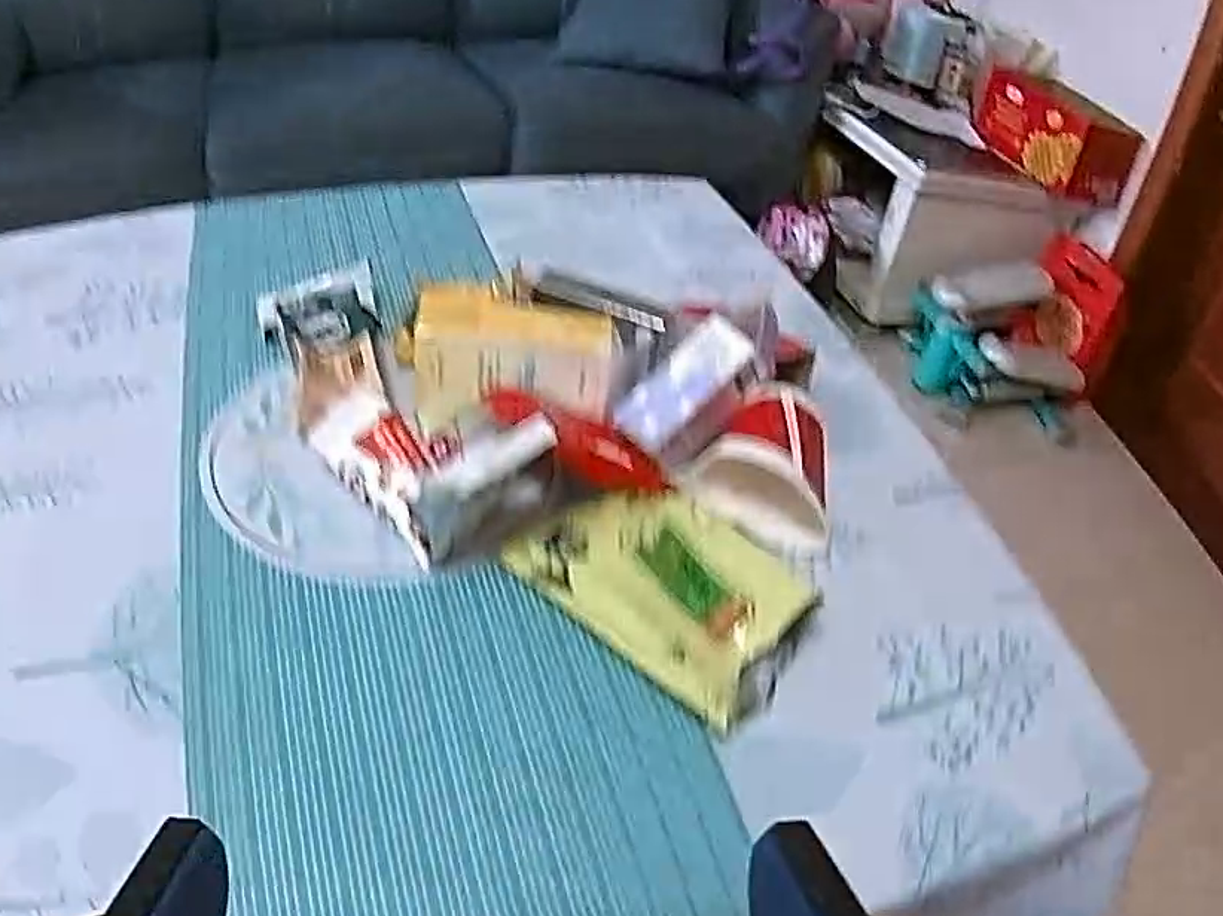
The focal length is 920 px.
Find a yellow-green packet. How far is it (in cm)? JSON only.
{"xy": [661, 579], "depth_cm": 44.1}
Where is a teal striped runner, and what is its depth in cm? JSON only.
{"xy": [487, 846], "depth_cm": 36.1}
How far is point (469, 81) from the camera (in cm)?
173.7
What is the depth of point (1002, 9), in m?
1.818
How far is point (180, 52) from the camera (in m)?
1.874
